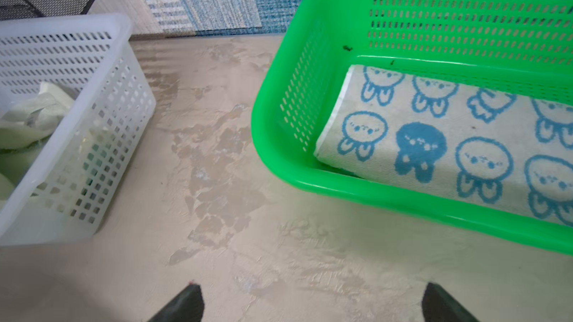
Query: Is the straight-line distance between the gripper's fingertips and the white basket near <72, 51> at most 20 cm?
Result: nope
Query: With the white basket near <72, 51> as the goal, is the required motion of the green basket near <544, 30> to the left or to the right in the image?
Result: left
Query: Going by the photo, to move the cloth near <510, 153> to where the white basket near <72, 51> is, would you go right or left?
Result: left
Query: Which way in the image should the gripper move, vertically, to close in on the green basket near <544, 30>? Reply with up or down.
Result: up
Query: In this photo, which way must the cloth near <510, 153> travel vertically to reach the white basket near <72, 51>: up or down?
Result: up
